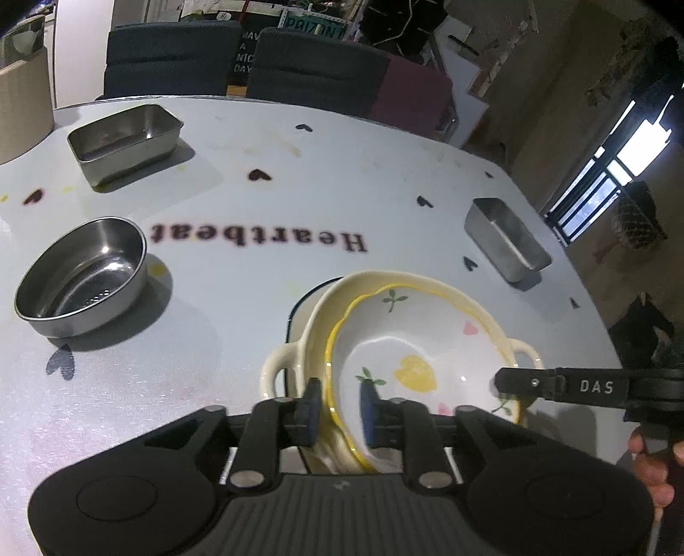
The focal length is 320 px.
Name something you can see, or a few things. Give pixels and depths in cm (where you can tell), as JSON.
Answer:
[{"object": "round steel bowl", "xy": [81, 278], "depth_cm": 20.3}, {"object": "white floral bowl", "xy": [406, 342], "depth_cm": 22.3}, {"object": "cream two-handled bowl", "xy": [384, 278], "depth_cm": 20.5}, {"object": "cardboard box", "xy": [21, 107]}]

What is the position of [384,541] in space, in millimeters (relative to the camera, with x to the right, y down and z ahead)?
(7, 38, 43)

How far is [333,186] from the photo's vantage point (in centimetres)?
38.5

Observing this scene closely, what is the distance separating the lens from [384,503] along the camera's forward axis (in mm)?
53

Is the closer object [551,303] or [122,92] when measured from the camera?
[551,303]

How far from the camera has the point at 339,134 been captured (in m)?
0.48

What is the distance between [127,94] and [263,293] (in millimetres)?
880

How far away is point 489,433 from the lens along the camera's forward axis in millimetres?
80

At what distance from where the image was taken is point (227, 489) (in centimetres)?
5.6

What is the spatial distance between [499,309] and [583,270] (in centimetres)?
206.7

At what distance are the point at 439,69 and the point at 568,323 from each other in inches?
79.82

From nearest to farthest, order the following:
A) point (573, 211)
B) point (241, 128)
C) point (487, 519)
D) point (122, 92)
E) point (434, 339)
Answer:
point (487, 519)
point (434, 339)
point (241, 128)
point (122, 92)
point (573, 211)

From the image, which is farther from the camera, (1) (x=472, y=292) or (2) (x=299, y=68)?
(2) (x=299, y=68)

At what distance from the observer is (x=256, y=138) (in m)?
0.40

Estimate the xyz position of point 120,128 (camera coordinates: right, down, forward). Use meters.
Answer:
(-0.291, -0.243, 0.294)

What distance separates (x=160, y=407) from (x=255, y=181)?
0.884 feet

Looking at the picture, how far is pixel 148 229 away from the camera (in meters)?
0.26

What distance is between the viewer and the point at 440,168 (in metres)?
0.53
